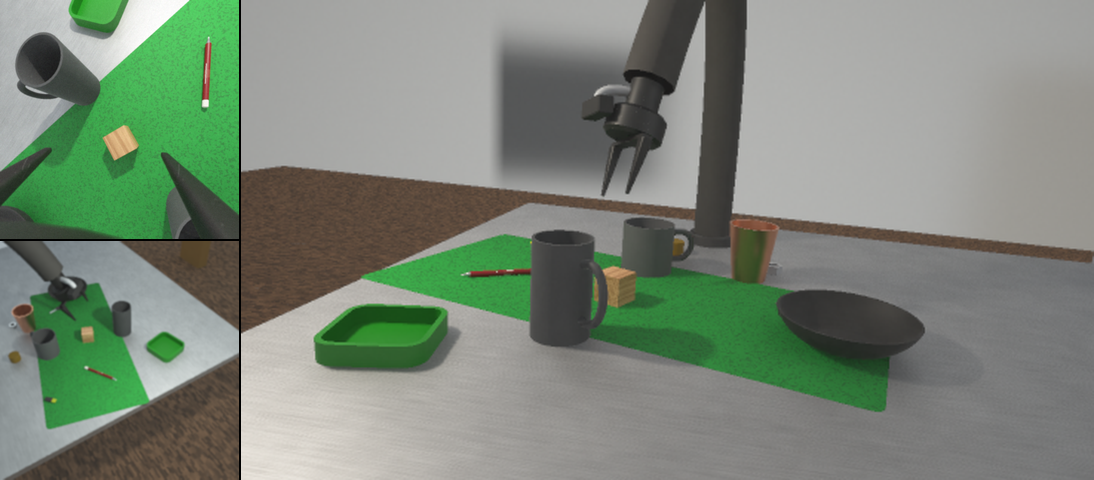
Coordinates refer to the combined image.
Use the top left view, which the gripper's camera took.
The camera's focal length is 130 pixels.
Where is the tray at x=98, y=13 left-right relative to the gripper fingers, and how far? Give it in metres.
0.038 left
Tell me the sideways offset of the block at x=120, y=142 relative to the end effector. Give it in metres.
0.011 right
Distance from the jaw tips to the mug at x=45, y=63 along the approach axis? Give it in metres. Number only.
0.125
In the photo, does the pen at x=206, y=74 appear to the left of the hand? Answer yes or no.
no
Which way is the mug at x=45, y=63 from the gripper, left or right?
left
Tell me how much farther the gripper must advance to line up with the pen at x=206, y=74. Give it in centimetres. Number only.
13.5
